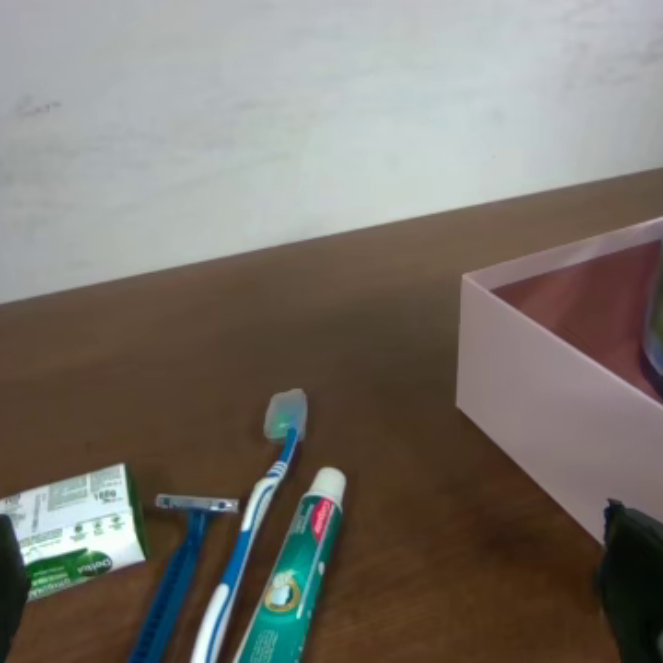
> quick check: the soap packet seen at <58, 527> left or right of the tool tip
left
> I need to center on the container seen at <592, 459>. Shift left or right?
right
> Would a 3 inches advance of the TCP along its approach vector fall short of the container seen at <592, 459>? Reply YES or NO.
YES
> How deep is the soap packet seen at <58, 527> relative to the fingertips, in the gripper's pointing direction (inches)? Leave out the unit.
5.8
